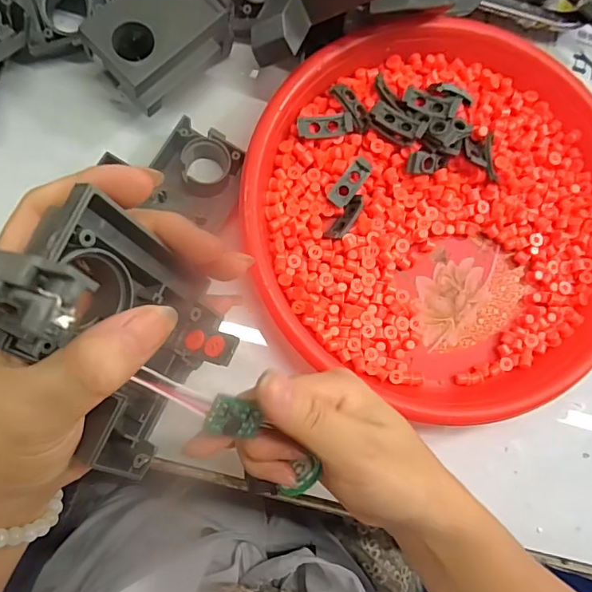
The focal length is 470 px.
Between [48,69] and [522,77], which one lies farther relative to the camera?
[522,77]

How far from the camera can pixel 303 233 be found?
316mm

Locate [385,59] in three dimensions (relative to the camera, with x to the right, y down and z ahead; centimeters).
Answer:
(5.6, -15.3, 34.9)

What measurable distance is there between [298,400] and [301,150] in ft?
0.624

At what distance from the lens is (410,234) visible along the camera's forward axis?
0.329 m

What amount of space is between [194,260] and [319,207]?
0.164m

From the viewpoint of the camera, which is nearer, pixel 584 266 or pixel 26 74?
pixel 26 74

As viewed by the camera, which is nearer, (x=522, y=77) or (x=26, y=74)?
(x=26, y=74)

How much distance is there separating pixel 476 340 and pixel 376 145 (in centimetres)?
14.4

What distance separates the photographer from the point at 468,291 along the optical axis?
1.106 ft

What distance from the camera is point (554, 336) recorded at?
1.091 feet

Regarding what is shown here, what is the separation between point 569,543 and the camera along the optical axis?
314 millimetres

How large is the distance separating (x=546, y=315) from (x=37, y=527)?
1.082 feet

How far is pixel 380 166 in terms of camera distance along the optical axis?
0.332m

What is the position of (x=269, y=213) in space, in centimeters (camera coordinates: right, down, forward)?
(-1.9, -5.0, 31.5)

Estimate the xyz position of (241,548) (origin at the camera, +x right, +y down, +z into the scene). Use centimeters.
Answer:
(-3.9, 17.8, 30.8)

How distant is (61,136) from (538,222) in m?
0.323

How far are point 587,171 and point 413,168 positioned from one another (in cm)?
12.5

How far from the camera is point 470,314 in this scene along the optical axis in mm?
333

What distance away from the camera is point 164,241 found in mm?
170

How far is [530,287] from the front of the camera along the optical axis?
34.3cm
